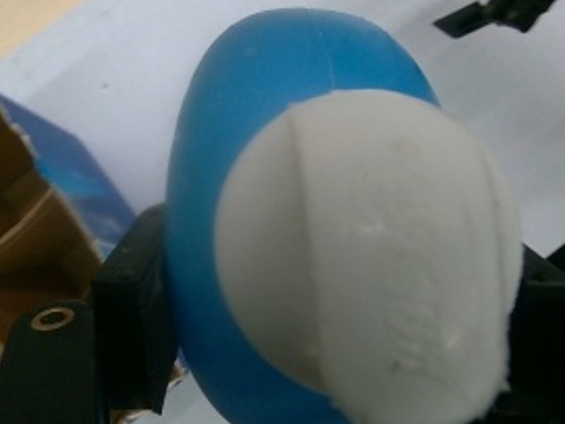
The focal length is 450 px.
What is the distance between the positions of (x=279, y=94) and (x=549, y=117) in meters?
0.49

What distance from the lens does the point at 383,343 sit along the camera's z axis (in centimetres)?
5.4

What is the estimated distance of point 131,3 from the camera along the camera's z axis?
47.1cm

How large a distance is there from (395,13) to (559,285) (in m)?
0.46

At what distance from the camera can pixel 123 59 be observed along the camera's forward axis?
0.47 meters

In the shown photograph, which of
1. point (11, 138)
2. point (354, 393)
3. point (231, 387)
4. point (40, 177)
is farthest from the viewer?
point (40, 177)

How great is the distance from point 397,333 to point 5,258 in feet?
1.16

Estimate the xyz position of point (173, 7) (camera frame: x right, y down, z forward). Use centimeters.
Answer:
(-11.7, -21.9, 47.1)

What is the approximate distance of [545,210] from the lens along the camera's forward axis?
467 mm

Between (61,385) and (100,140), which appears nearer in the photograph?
(61,385)

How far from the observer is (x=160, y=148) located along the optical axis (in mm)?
464

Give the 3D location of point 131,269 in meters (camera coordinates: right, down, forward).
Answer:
(-0.025, 0.009, 0.073)

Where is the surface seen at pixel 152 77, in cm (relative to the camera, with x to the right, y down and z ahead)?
(-13.7, -14.2, 46.8)

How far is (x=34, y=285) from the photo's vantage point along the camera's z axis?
384mm

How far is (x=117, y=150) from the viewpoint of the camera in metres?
0.46

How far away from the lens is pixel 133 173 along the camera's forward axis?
1.516ft

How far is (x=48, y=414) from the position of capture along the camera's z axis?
0.167 feet

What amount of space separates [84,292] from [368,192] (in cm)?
46.4

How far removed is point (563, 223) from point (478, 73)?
17.5 cm

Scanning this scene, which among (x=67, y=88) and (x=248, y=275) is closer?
(x=248, y=275)

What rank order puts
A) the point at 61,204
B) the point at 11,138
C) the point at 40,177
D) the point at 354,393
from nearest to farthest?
the point at 354,393 → the point at 61,204 → the point at 11,138 → the point at 40,177

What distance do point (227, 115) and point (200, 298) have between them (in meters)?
0.03

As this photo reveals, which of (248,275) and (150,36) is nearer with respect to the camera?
(248,275)
